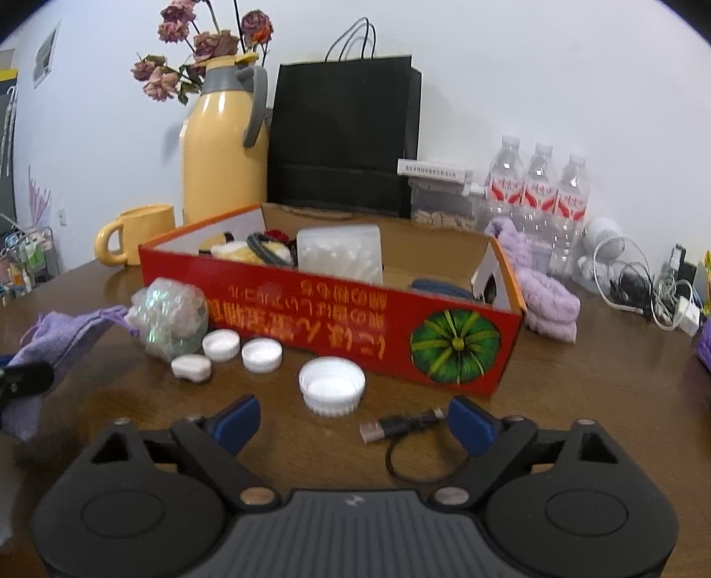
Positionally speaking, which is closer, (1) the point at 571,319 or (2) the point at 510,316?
(2) the point at 510,316

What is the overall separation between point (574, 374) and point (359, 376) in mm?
202

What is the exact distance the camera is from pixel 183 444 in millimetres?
71

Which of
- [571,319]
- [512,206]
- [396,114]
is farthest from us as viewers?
[512,206]

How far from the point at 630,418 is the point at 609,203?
46.2 centimetres

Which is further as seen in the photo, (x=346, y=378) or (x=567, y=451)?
(x=346, y=378)

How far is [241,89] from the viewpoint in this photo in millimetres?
378

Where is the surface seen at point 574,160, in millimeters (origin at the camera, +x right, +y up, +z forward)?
(374, 276, 426)

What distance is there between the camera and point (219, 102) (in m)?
0.371

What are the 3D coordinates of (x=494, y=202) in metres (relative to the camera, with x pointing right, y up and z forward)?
(0.231, 0.198, 0.493)

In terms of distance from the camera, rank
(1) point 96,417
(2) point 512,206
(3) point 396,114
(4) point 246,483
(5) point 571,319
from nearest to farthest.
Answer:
1. (4) point 246,483
2. (1) point 96,417
3. (5) point 571,319
4. (3) point 396,114
5. (2) point 512,206

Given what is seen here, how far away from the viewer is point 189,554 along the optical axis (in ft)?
0.119

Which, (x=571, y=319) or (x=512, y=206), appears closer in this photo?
(x=571, y=319)

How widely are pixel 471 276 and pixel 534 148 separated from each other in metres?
0.309

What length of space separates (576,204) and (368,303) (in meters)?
0.467

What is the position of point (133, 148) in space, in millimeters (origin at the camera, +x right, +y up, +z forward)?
(-703, 543, 760)

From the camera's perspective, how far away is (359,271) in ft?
0.786

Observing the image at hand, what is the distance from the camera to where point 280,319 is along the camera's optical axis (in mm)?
239

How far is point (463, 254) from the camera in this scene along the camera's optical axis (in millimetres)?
393

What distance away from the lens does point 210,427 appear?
9.4 cm

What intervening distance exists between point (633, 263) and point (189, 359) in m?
0.677

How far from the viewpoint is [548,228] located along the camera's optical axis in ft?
1.576

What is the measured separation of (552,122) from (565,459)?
611 millimetres
